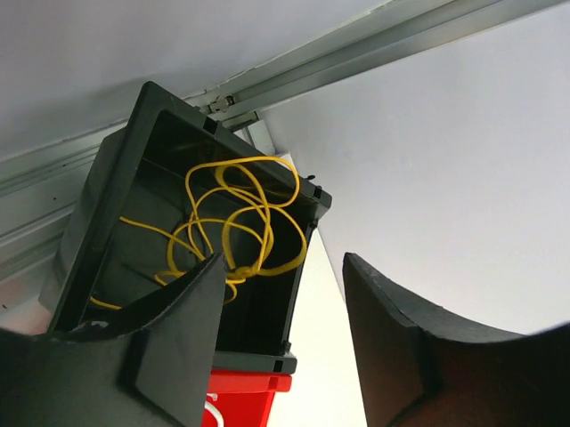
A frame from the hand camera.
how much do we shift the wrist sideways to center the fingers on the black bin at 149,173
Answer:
Left: 88 millimeters.
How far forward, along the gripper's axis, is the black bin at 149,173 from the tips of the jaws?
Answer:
90 millimeters.
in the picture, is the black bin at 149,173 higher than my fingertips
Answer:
Yes.
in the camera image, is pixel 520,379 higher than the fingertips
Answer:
No.
